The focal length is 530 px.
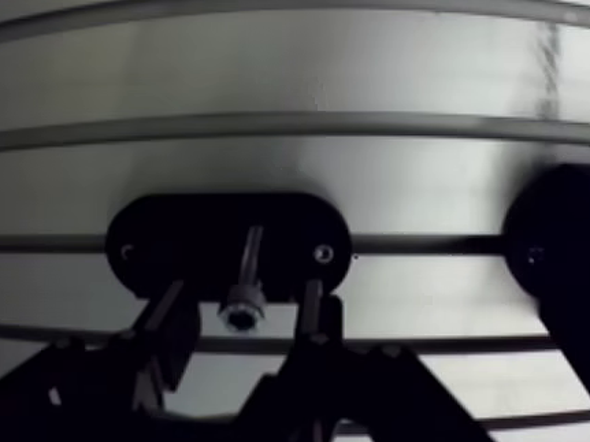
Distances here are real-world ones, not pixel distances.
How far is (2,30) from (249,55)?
121 millimetres

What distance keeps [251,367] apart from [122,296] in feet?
0.227

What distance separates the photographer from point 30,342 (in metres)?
0.249

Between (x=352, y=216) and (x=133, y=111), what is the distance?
10.0 cm

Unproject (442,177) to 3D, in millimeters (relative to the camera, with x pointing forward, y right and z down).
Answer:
(204, 59, -18)

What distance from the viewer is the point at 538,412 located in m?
0.238

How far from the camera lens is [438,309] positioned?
0.733ft

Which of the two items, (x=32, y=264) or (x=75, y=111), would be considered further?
(x=32, y=264)

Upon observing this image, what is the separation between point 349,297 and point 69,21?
173 mm

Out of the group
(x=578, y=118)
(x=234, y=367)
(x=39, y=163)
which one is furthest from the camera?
(x=234, y=367)

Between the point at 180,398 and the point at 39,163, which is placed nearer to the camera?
the point at 39,163

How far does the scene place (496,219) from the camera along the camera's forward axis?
0.208 m

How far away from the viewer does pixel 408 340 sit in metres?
0.236

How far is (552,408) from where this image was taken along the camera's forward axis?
236 mm

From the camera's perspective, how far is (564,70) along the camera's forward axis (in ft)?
0.606

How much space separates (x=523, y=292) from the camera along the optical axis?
0.713 feet

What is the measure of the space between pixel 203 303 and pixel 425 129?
12.1cm

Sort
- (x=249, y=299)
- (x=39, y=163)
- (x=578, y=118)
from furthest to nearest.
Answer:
(x=39, y=163) > (x=578, y=118) > (x=249, y=299)

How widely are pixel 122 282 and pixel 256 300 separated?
0.248ft

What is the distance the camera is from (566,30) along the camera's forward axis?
17.9 centimetres

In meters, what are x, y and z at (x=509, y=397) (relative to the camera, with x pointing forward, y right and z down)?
(0.236, 0.106, 0.088)

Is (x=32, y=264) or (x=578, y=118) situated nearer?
(x=578, y=118)

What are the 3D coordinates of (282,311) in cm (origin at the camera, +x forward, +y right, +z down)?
(23.0, -0.6, 4.0)
